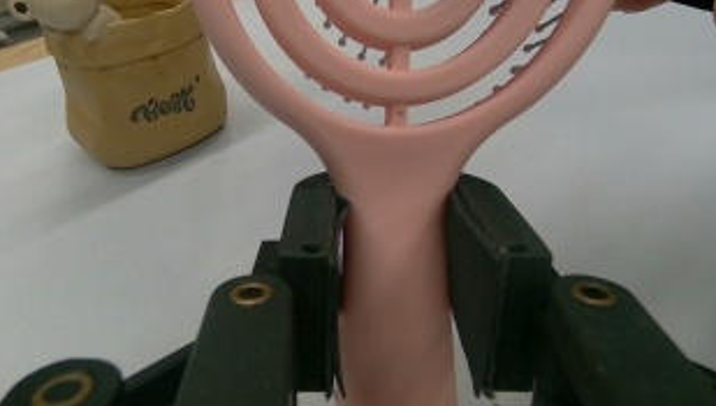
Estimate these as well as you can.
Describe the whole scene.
A dark gripper has its two jaws on either side of the handle of a pink hairbrush with a curved, open head. Behind it, on a white surface, stands a tan bag-shaped container with dark lettering and a pale figure at its top. Part of another pink object and something dark show at the upper right edge.
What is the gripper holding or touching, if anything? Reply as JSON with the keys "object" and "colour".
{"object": "hairbrush", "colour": "pink"}
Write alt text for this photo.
Dark gripper jaws around the handle of a pink vented brush above a white tabletop, with a tan container behind.
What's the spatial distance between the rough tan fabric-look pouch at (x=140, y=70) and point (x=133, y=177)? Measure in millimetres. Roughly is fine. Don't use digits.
Fifty-eight millimetres.
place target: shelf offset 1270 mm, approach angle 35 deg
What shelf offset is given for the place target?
1270 mm
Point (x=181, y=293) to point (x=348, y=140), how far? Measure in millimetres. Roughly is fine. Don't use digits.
One hundred fifty millimetres.
